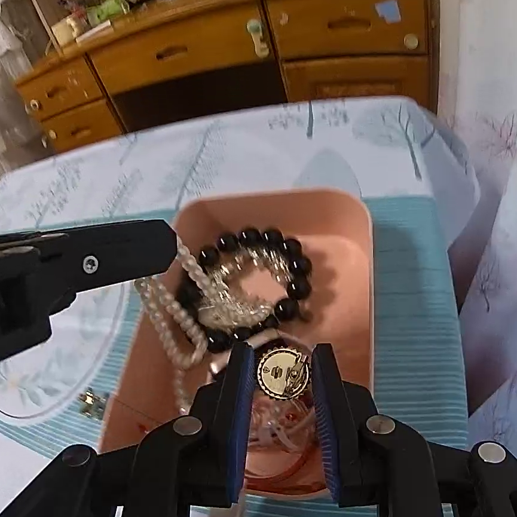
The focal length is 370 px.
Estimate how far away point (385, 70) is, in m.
0.709
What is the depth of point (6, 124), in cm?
92.8
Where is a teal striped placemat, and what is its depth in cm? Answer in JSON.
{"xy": [418, 358], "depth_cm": 19.6}
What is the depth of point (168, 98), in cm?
86.8
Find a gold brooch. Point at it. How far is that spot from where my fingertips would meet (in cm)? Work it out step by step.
Where the fingertips would meet: at (282, 368), depth ≈ 12.9 cm
Gold brooch: at (282, 369), depth ≈ 12.0 cm
Forward = object depth - fingertip depth = 12.0 - 12.9 = -0.9 cm
Right of the fingertips ≈ 0.0 cm
Down from the fingertips ≈ -0.2 cm
Straight-line distance = √(forward² + right² + down²) = √((-0.9)² + 0.0² + (-0.2)²) = 0.9 cm
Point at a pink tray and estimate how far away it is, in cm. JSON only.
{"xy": [329, 221], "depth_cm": 24.7}
